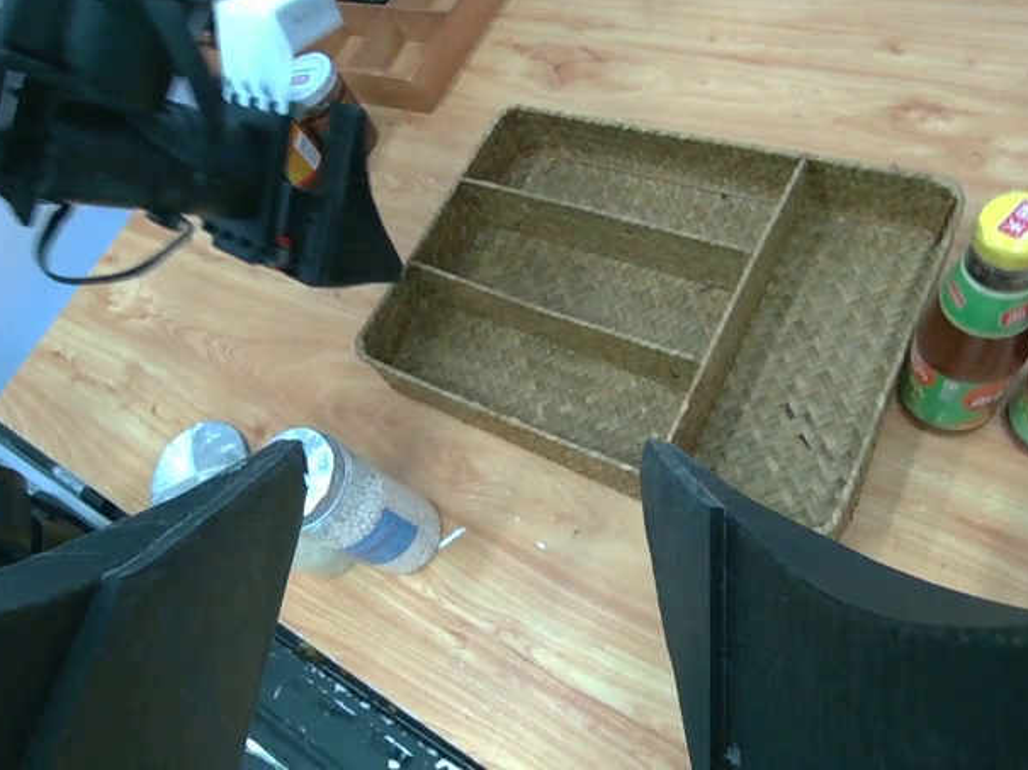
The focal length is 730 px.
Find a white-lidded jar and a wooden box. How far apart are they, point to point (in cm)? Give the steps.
White-lidded jar: at (369, 519), depth ≈ 44.5 cm
Wooden box: at (429, 31), depth ≈ 76.4 cm
Offset across the image ≈ 44.1 cm
Depth offset = 76.4 - 44.5 = 31.9 cm
Straight-line distance = √(offset across the image² + depth offset²) = √(44.1² + 31.9²) = 54.4 cm
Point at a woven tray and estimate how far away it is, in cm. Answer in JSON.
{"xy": [668, 284], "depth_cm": 55.8}
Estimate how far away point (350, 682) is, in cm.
50.8
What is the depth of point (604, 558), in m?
0.483
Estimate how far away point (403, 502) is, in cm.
48.2
